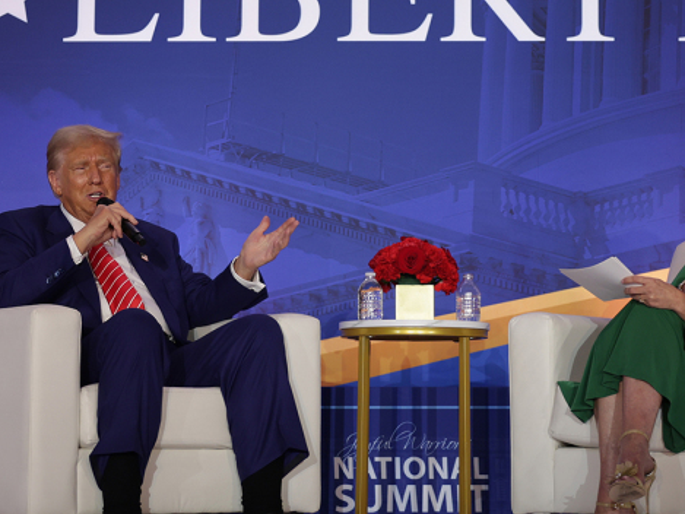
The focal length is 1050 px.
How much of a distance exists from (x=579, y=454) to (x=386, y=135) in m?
1.60

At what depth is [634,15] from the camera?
3870 mm

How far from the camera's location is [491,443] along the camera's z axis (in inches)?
139

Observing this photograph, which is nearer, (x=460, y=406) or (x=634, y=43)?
(x=460, y=406)

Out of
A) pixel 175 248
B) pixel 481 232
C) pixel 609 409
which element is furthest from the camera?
pixel 481 232

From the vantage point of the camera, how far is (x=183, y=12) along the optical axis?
3983mm

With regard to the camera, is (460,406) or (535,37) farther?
(535,37)

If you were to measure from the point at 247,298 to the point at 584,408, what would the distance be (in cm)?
99

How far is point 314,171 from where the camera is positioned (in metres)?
3.87

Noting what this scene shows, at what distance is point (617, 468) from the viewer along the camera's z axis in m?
2.40

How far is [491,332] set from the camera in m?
3.74

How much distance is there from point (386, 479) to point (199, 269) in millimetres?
1027

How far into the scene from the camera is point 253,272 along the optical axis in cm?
296

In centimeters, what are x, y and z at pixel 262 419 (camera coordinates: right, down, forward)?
(-20, 41, 263)

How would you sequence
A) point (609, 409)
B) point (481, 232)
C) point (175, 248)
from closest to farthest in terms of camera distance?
point (609, 409) < point (175, 248) < point (481, 232)

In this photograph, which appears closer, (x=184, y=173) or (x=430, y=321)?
(x=430, y=321)

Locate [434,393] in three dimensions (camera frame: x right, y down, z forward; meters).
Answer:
(0.32, 0.47, 3.58)

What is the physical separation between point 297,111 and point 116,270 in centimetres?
120

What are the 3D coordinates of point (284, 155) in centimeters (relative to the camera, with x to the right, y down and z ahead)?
(-22, -38, 389)

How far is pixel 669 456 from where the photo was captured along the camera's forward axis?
8.45ft

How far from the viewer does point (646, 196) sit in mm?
3773

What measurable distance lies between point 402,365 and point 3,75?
1848 millimetres

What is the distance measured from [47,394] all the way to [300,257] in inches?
58.6
